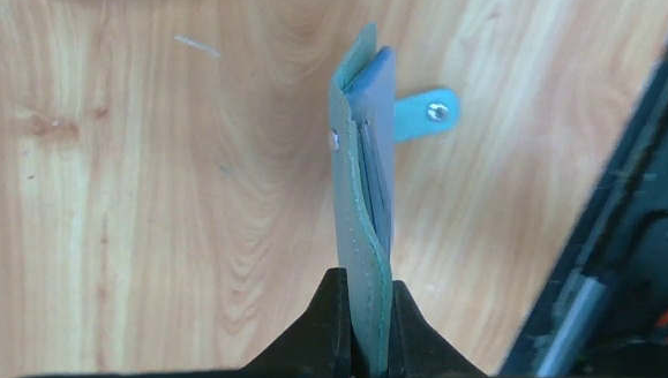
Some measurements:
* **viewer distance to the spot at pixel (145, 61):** 0.257 meters
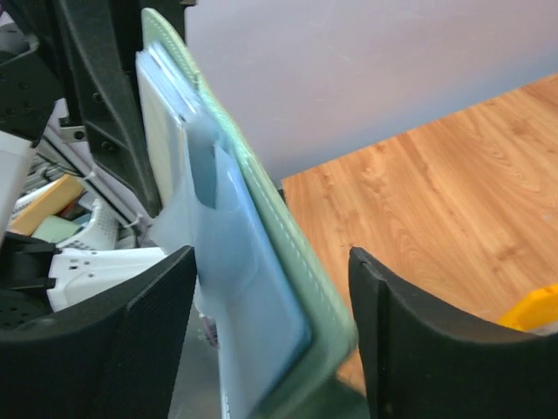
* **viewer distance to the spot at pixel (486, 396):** 0.053 meters
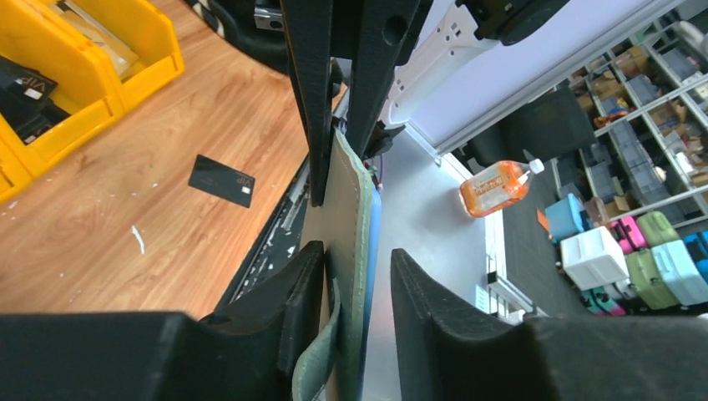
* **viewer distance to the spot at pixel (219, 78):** 0.568 meters
